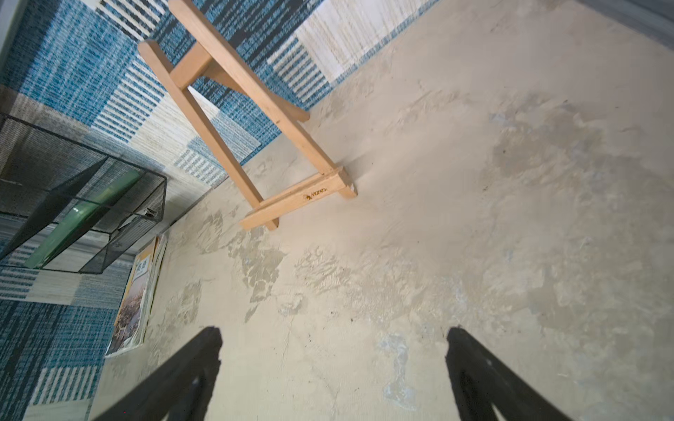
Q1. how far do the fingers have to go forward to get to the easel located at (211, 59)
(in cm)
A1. about 23.6 centimeters

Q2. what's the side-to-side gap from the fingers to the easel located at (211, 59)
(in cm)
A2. left 13.5 centimeters

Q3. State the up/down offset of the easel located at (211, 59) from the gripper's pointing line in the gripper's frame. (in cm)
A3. up 10.9 centimeters

